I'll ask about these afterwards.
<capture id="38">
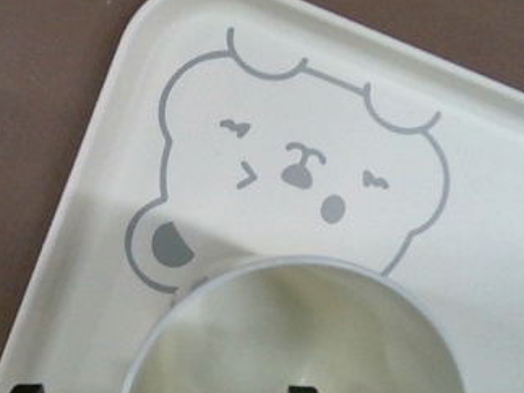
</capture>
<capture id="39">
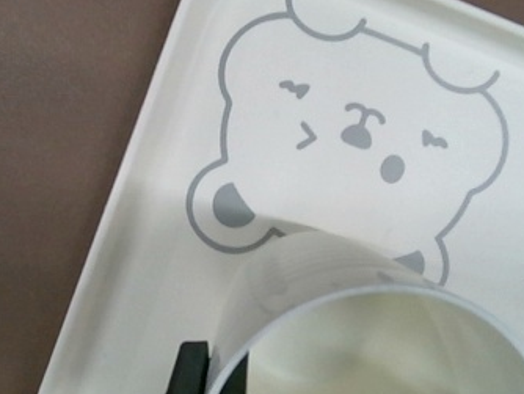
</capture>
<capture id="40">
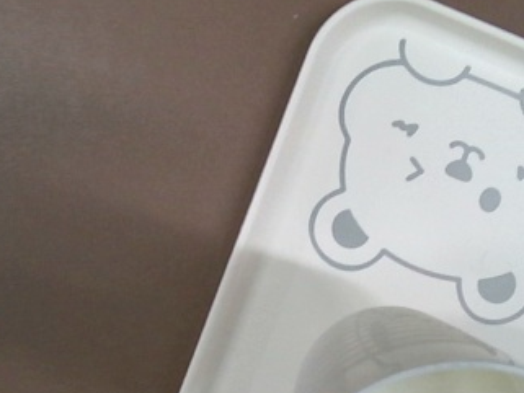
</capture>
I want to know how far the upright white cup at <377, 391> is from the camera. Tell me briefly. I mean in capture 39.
Looks like 20.6 cm.
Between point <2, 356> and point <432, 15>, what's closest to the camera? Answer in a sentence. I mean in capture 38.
Point <2, 356> is nearer the lens.
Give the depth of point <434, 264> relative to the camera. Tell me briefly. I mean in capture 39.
About 21.4 cm.
